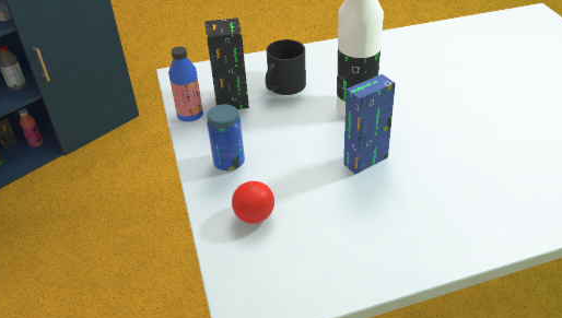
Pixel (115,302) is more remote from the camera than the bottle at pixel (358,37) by 778 millimeters.
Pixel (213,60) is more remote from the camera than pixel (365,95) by 194 millimeters.
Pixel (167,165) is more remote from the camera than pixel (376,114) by 1301 millimeters.
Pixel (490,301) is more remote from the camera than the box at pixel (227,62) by 601 millimeters.
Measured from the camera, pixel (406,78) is 1338 millimeters away.
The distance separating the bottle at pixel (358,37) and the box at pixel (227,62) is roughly 276 millimeters.
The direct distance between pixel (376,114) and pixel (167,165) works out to 1445 millimeters.
